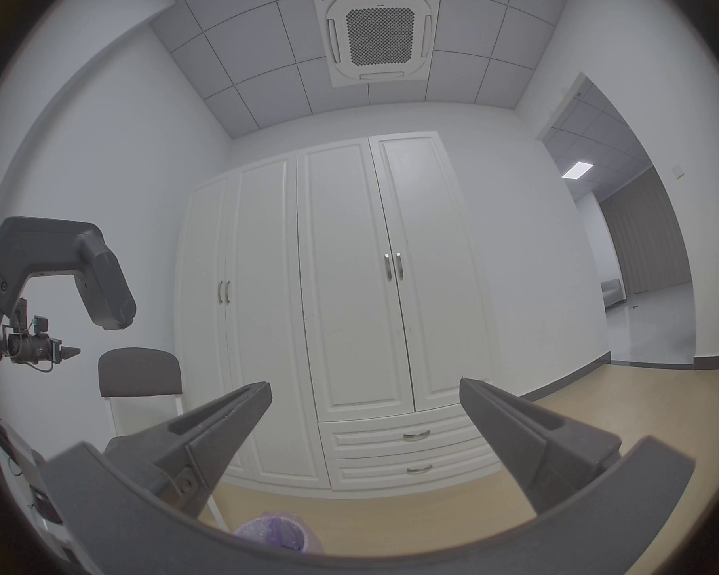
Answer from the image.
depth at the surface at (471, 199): 1446 millimetres.
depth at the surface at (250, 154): 1726 millimetres.
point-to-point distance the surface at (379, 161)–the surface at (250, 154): 1626 millimetres.
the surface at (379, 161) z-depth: 931 millimetres.
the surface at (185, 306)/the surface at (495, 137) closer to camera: The surface at (185, 306).
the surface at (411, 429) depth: 723 millimetres.
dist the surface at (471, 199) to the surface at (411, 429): 1625 millimetres.
